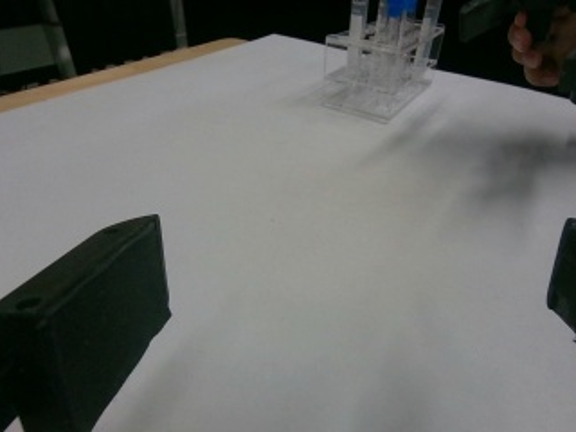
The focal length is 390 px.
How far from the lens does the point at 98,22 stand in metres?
2.15

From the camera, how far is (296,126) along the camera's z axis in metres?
0.39

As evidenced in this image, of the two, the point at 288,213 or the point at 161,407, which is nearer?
the point at 161,407

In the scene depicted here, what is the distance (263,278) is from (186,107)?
260 millimetres

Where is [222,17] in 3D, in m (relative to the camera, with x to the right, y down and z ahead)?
(-0.230, -0.705, 1.405)

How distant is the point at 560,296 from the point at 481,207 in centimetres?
22.0

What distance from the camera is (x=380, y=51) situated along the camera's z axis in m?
0.37

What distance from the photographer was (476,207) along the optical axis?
0.28m

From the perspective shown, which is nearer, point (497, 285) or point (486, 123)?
point (497, 285)

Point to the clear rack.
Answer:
(384, 62)

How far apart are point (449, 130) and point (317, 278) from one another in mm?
258

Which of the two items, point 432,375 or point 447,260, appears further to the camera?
point 447,260

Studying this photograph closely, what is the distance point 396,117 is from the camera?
41.4 cm

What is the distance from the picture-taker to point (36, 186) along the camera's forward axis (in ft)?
0.96

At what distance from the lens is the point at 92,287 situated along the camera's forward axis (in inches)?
2.62

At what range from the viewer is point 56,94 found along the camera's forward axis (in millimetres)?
483

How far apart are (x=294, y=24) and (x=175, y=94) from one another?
92.0 centimetres

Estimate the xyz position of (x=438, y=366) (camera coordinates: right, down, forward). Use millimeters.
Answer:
(71, 71, 179)
